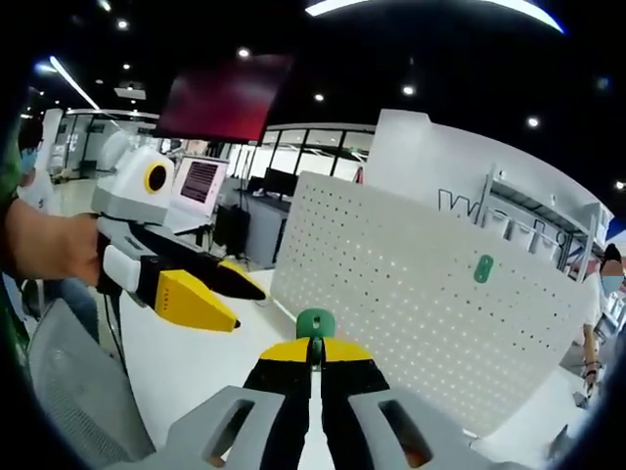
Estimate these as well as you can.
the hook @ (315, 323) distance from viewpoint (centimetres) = 12.3
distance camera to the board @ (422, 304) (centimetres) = 31.3
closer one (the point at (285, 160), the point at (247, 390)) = point at (247, 390)
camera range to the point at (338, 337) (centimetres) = 42.9
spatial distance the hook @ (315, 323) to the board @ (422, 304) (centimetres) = 26.9
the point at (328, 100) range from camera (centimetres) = 329.3
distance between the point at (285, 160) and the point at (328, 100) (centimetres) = 193.5
